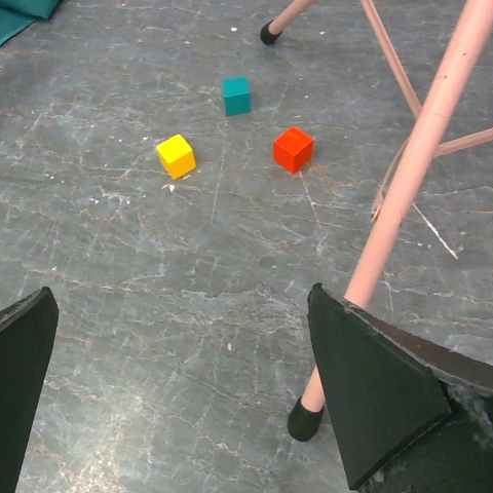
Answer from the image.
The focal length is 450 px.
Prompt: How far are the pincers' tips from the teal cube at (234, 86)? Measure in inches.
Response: 13in

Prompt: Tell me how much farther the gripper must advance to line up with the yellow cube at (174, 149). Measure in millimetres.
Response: 241mm

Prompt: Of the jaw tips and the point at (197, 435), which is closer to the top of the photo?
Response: the jaw tips

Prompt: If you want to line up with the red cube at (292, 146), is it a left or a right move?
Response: right

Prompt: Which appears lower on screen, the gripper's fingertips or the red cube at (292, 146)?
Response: the gripper's fingertips

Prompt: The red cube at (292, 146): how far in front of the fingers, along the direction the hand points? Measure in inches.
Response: 9in

